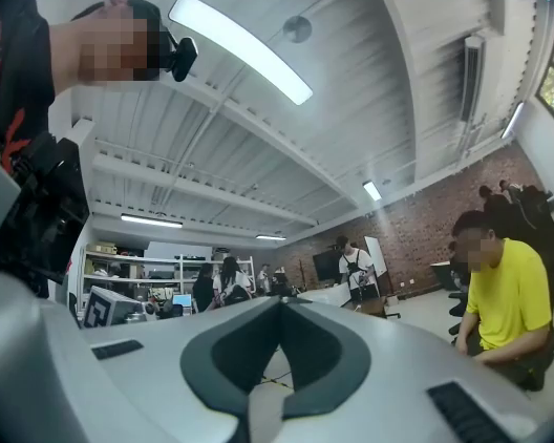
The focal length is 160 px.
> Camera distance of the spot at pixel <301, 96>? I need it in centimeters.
around 107 cm
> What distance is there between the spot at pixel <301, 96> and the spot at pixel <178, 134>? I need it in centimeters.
around 147 cm
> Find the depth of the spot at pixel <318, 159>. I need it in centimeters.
around 242 cm
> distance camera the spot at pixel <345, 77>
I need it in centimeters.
around 121 cm
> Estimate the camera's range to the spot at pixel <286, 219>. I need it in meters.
around 4.69 m
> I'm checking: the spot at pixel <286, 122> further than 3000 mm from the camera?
no
